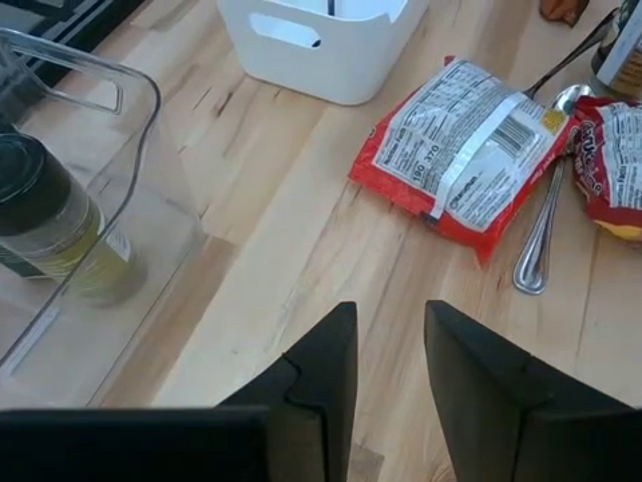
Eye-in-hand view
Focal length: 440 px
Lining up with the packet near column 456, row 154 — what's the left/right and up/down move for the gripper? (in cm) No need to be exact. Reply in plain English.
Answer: 5 cm to the right and 2 cm up in the tool frame.
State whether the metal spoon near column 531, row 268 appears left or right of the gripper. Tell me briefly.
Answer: I'm going with right.
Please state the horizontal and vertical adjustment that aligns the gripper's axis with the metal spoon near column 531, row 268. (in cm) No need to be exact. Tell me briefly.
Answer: It's 10 cm to the right and 6 cm down.
